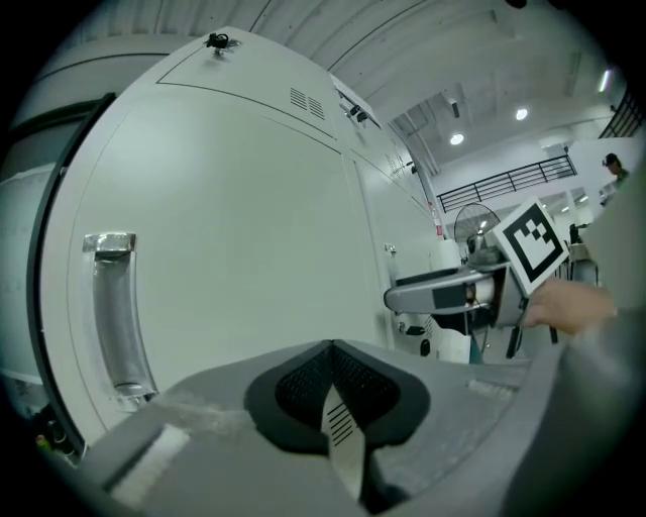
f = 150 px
What's the depth to the spot at (383, 301) (cm)?
Answer:
Close to 19.1cm.
From the camera, how far is the spot at (447, 289) (cm)?
Answer:
Looks like 11.8cm.
is the spot at (258, 301) further away than 20cm from cam
(Y/N)
Answer:
N
Depth-wise, the spot at (234, 307) or the spot at (267, 226): which comes first?
Answer:
It looks like the spot at (234, 307) is nearer.
Please report the distance between the lens and the spot at (423, 178). Answer in cm.
Answer:
Approximately 449.4cm.
